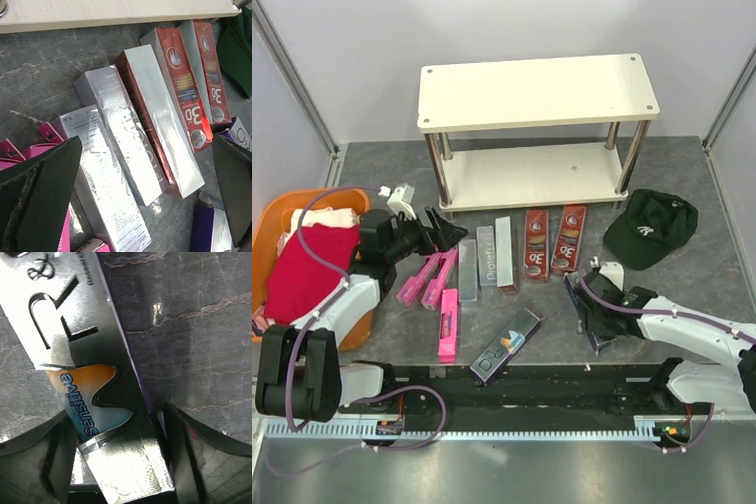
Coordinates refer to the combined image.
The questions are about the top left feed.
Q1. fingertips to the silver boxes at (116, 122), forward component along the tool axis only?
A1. 7.8 cm.

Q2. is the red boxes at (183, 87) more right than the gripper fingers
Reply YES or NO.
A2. YES.

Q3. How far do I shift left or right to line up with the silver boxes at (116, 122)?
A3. Left 3.5 cm.

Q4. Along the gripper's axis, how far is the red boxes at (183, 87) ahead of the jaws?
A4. 17.5 cm.

